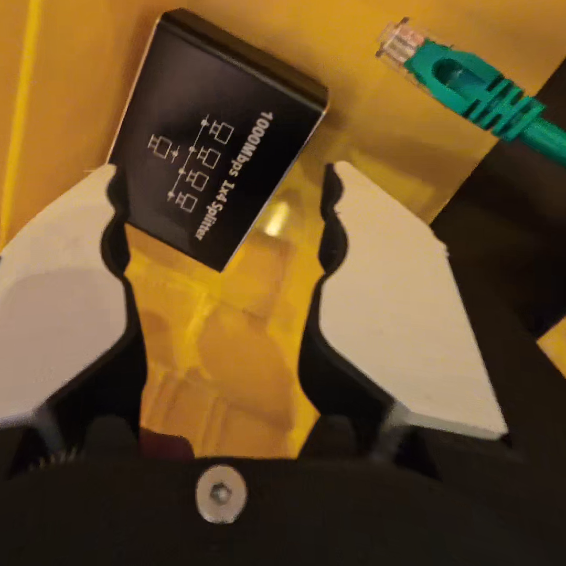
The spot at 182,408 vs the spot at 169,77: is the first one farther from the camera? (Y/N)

Y

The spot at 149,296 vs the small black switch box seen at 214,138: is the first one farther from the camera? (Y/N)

Y

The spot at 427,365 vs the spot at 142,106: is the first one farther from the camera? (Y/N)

N

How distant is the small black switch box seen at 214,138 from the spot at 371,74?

approx. 62mm

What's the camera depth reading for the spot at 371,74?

approx. 148mm

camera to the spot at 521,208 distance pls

approx. 136mm

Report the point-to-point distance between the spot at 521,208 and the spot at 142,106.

approx. 125mm

